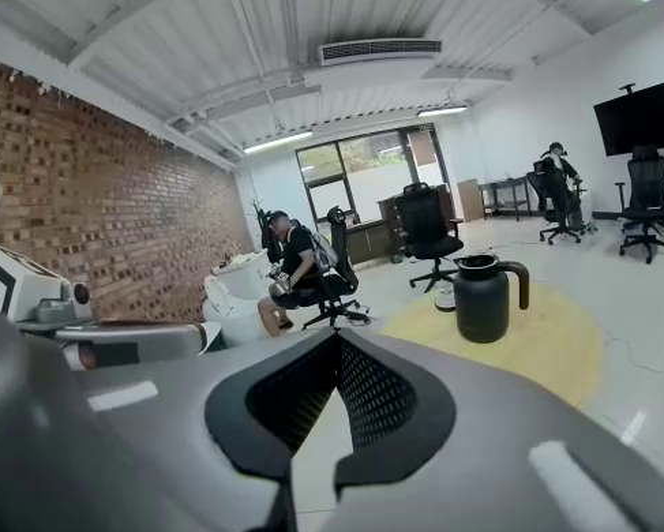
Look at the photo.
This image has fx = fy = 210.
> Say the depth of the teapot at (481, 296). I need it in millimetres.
393 mm
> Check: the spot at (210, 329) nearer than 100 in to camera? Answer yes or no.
yes
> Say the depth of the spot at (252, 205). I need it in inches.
151.3 in
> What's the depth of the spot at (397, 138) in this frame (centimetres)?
424.1 cm
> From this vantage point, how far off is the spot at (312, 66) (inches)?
64.5 in
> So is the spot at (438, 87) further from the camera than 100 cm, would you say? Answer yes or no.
yes
